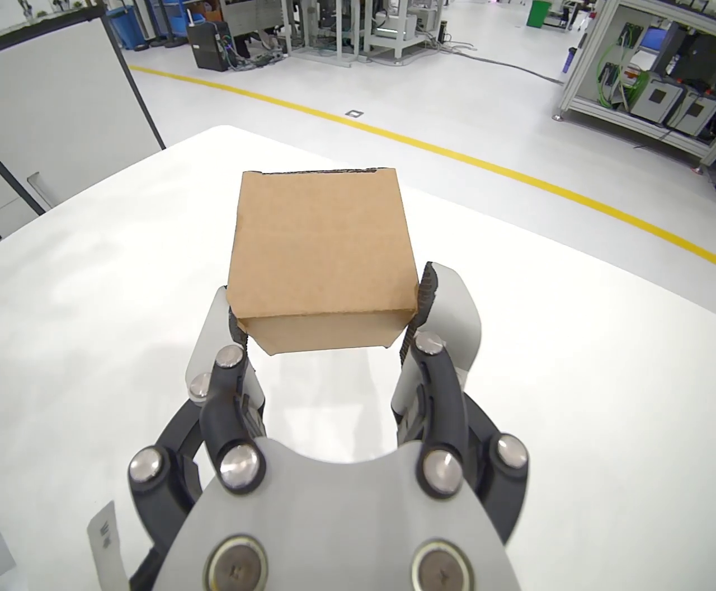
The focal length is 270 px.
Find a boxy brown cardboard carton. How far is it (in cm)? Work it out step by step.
Pixel: (321, 246)
Endpoints: (229, 263), (413, 260)
Size in the image = √((413 − 229)² + (263 − 260)²) = 184 px
Actual size ≈ 8.3 cm
Distance = focal length × actual size / size in the image = 270 × 8.3 / 184 = 12.2 cm
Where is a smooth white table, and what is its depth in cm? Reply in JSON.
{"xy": [112, 269], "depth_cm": 35.3}
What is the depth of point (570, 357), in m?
0.268
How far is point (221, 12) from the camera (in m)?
2.957
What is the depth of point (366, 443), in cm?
22.9
